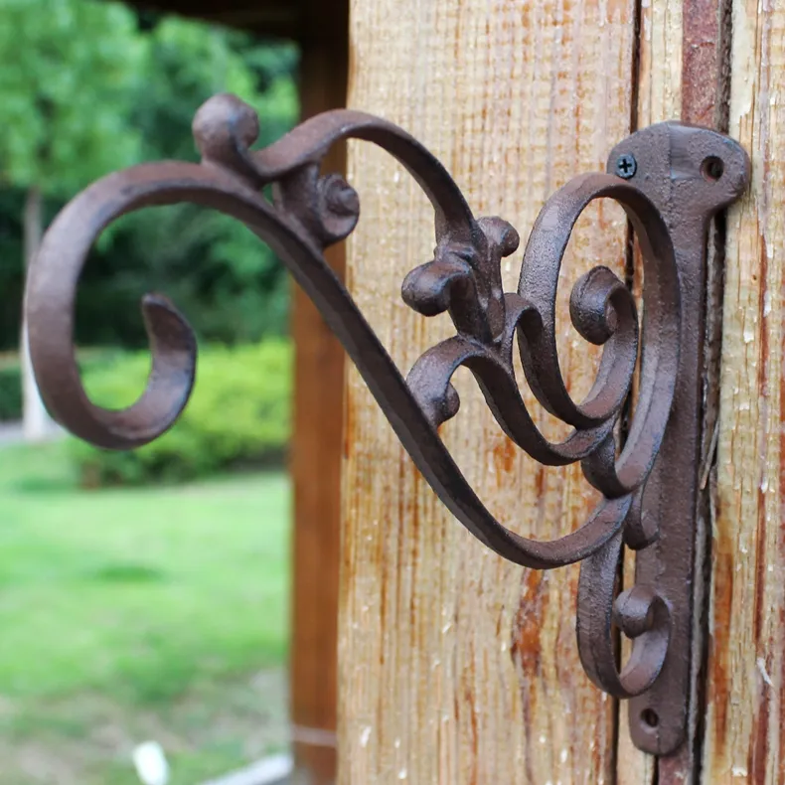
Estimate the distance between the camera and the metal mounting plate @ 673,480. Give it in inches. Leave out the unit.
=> 20.7
